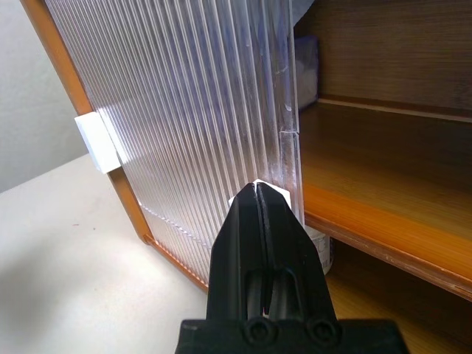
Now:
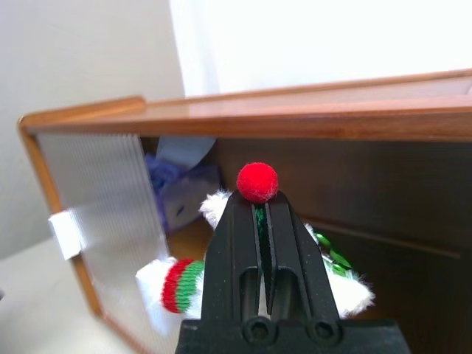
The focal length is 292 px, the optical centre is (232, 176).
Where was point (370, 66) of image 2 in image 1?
out of view
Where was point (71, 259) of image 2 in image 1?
[110, 174]
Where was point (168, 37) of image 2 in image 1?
out of view
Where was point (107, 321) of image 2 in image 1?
[159, 247]
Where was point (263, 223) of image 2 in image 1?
on the gripper
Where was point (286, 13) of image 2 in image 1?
out of view
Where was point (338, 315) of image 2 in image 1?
on the gripper
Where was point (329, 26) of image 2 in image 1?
out of view
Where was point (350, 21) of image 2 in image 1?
out of view
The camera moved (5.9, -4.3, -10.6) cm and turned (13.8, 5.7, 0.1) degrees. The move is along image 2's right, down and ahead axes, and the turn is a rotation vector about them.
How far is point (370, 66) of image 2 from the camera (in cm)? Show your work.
Same point in image 1: out of view, so can't triangulate
Estimated depth: about 56.8 cm
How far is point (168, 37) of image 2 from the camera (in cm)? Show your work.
Same point in image 1: out of view, so can't triangulate
Estimated depth: about 87.5 cm
